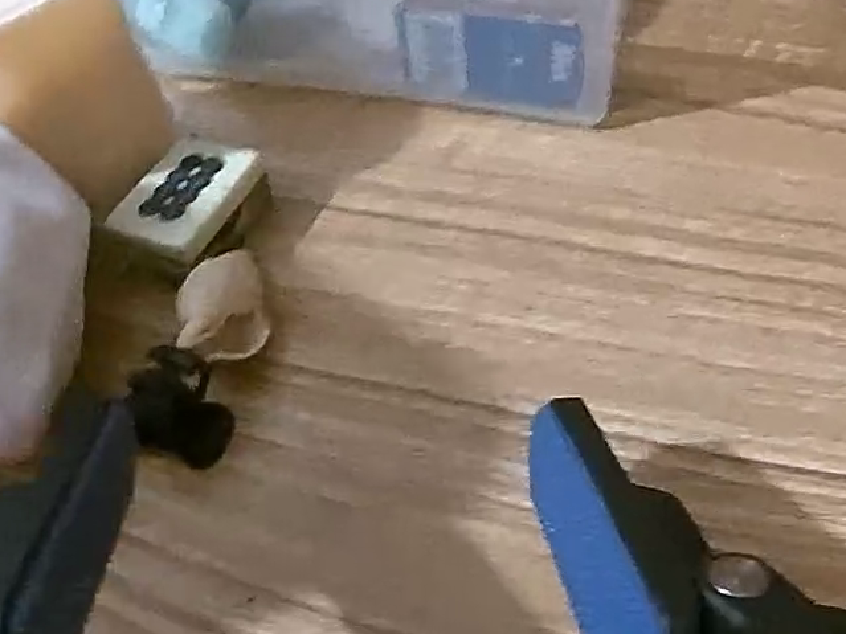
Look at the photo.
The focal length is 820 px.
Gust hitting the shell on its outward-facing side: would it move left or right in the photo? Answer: Right.
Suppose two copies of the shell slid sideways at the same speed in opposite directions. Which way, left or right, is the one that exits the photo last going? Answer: Right.
